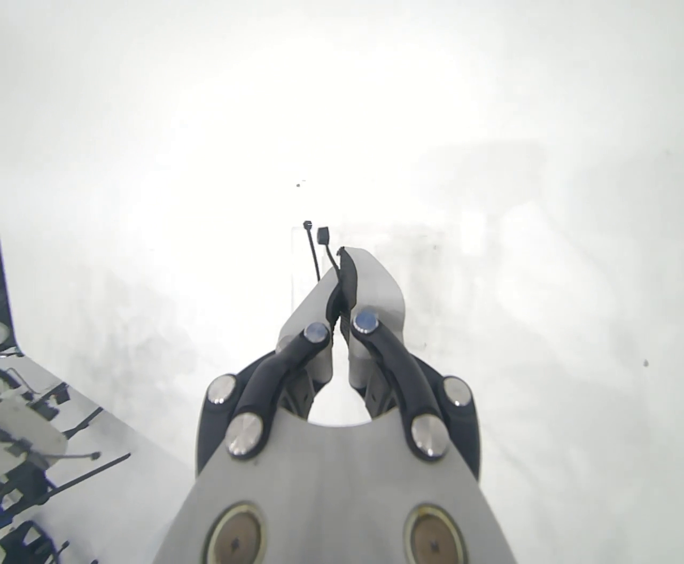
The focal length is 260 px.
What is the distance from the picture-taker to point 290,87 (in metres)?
0.179

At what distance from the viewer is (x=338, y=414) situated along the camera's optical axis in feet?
0.693

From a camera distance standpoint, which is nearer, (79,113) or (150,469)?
(79,113)

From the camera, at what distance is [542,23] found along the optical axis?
0.126 meters

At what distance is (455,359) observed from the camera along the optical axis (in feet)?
0.559

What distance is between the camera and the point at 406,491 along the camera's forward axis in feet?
0.193

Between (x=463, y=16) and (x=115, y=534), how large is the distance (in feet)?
13.034

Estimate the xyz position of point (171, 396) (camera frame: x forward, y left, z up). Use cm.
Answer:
(29.4, 21.9, -15.9)

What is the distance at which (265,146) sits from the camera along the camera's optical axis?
0.195 metres

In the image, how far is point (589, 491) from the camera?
0.501 feet

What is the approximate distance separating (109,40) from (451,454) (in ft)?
1.374

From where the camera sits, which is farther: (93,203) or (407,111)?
(93,203)

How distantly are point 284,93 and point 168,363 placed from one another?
0.319 meters

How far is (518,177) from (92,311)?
507mm

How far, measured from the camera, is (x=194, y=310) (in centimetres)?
25.6

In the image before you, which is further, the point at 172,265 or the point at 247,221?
the point at 172,265

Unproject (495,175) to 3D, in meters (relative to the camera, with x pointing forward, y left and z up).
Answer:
(0.145, -0.089, 0.056)
